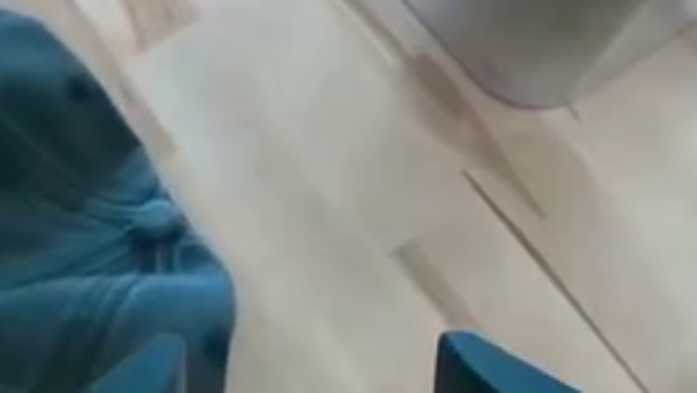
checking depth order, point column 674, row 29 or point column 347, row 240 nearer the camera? point column 347, row 240
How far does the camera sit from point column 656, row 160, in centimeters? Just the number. 34.8
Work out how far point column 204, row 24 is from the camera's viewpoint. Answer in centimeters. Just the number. 35.5
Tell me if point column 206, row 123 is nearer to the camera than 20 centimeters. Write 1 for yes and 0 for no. 0
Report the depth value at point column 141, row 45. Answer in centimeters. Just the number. 34.8
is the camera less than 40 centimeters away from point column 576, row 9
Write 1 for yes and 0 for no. 1
